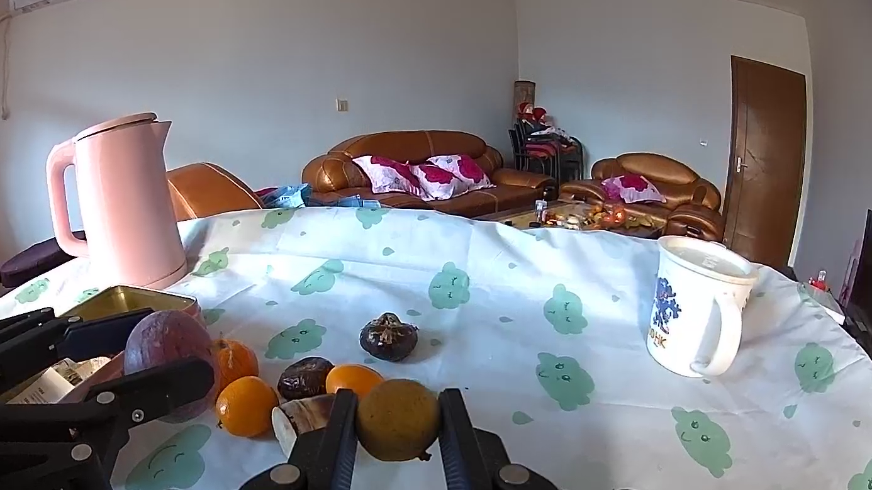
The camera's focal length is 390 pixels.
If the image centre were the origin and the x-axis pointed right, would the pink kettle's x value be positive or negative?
negative
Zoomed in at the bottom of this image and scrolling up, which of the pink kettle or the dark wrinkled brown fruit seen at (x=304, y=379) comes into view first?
the dark wrinkled brown fruit
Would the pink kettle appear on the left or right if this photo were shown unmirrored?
left
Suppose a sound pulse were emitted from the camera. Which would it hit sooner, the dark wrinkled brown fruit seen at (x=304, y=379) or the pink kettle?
the dark wrinkled brown fruit
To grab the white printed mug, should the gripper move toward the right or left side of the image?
right
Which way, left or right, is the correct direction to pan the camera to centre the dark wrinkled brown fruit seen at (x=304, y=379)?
left
